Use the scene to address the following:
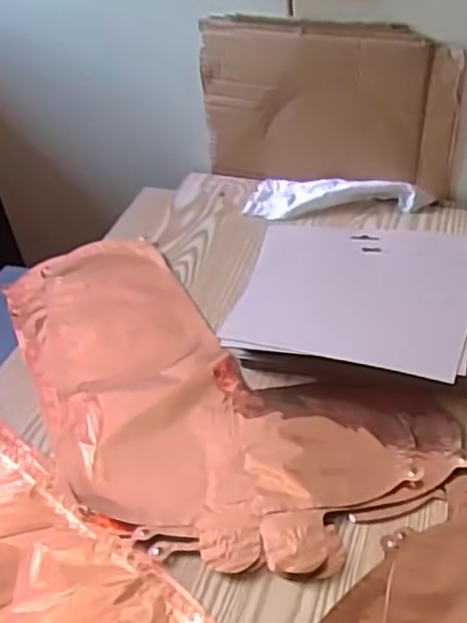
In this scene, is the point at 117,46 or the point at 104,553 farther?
the point at 117,46

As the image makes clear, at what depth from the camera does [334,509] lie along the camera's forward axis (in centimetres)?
46.8

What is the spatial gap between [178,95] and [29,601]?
0.926 m

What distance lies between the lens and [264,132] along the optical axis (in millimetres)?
820

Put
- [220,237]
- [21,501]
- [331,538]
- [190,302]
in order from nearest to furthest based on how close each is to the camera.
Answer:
[331,538]
[21,501]
[190,302]
[220,237]

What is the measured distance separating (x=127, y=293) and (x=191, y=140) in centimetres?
57.3

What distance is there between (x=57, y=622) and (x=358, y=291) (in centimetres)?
36.3

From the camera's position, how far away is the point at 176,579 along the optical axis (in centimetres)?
44.2

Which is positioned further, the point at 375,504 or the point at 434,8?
the point at 434,8

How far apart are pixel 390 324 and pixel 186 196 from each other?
1.135ft

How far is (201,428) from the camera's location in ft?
1.790

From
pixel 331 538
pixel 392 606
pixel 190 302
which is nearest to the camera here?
pixel 392 606

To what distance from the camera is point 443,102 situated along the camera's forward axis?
0.728 metres

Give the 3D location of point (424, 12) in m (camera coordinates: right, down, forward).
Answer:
(0.187, -0.292, 0.688)

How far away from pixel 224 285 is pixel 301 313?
12.1cm

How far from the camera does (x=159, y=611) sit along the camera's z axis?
42.1cm

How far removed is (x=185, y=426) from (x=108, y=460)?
6.5 cm

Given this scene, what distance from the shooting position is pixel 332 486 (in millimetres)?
482

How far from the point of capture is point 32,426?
56.7 cm

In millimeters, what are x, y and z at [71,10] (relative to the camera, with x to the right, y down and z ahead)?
(-240, -447, 1071)

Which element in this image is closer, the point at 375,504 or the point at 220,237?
the point at 375,504

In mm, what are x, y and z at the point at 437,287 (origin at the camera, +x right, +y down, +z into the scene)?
(180, -21, 605)

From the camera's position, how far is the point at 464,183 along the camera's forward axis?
768 mm
